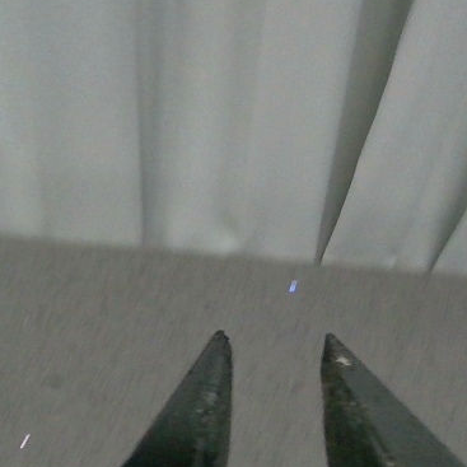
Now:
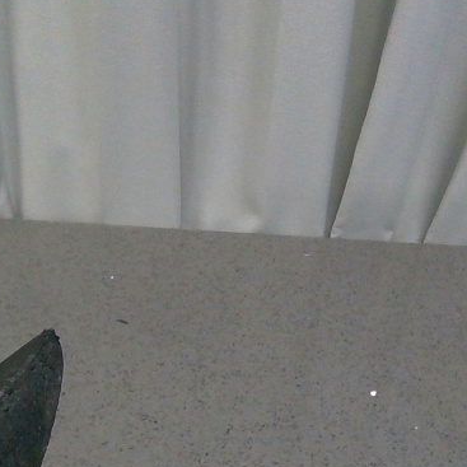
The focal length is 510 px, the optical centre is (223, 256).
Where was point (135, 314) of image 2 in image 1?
[73, 371]
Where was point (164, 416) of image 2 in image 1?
out of view
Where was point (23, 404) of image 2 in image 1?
on the gripper
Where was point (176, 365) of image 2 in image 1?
[118, 450]
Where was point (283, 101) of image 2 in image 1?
[269, 99]
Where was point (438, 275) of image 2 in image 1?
[450, 316]
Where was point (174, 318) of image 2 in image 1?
[123, 377]
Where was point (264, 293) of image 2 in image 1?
[238, 340]
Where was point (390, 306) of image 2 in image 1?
[393, 359]
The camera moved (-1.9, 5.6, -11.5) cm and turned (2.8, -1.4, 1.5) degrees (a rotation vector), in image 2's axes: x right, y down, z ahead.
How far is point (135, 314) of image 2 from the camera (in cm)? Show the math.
In image 1: (73, 371)
Lens distortion: small
With the camera's turn undone = (73, 371) rotated by (-2.8, 1.4, -1.5) degrees = (88, 400)
Shift in y = 400 − 314 = 86 px
Pixels from centre = 400 − 256 = 144 px
Depth = (focal length × move down − pixels from centre × move ahead) / shift = (510 × 5.6 − 144 × (-11.5)) / 86 = (2856 − (-1656)) / 86 = 4512 / 86 = 52.5 cm
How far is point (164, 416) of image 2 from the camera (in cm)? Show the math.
In image 1: out of view, so can't triangulate
Depth by eye ≈ 42.0 cm
